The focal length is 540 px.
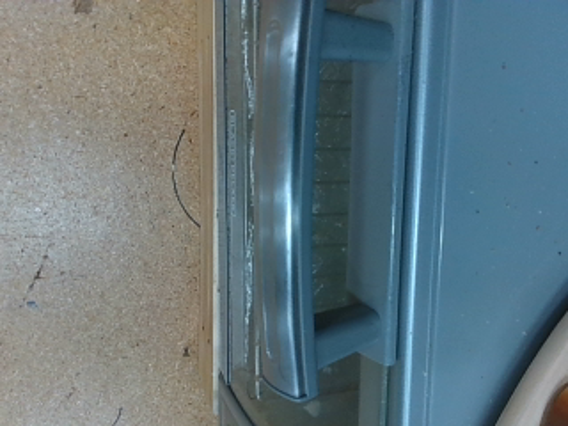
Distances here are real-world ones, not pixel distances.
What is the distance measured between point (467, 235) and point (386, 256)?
1.21 inches

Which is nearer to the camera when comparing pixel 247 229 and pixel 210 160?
pixel 247 229

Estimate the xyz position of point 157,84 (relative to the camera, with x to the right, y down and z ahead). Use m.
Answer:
(-0.096, -0.090, 0.387)

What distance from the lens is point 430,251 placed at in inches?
7.70

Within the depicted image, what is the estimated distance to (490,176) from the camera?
19.7cm

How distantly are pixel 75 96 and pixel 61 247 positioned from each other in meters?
0.11

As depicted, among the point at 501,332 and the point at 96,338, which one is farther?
the point at 96,338

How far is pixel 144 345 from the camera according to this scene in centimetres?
42.2

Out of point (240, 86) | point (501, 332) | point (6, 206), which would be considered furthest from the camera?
point (6, 206)

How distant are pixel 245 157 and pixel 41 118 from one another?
150mm

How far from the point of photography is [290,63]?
0.510 feet

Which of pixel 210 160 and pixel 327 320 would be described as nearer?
pixel 327 320

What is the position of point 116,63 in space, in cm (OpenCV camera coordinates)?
(-12.1, -10.2, 37.6)

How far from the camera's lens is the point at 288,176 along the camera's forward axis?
0.524 feet

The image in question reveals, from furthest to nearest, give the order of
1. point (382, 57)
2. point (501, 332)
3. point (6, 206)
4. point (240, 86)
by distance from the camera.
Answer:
point (6, 206) → point (240, 86) → point (501, 332) → point (382, 57)

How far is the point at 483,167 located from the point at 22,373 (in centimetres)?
35.9

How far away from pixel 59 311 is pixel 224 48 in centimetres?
22.5

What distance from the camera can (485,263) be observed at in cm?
20.3

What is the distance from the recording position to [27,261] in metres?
0.38

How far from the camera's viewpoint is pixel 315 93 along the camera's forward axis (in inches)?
6.23

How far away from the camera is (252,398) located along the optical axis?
0.32 metres

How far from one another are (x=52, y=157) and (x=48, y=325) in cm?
12.3

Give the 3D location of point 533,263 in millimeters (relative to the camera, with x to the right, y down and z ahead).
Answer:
(92, 20, 210)
